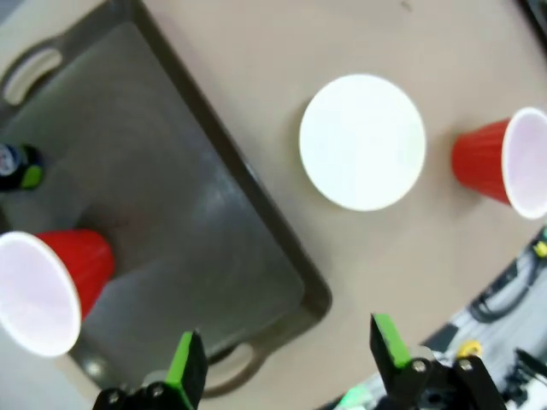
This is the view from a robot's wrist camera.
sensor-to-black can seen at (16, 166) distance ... 22.0 centimetres.
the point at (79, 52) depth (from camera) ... 23.8 centimetres.
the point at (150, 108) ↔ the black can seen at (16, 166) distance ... 14.3 centimetres.
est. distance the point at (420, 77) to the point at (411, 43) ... 4.0 centimetres.
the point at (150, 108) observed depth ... 25.1 centimetres.
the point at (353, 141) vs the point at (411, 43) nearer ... The point at (353, 141).
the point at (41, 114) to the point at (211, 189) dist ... 18.8 centimetres.
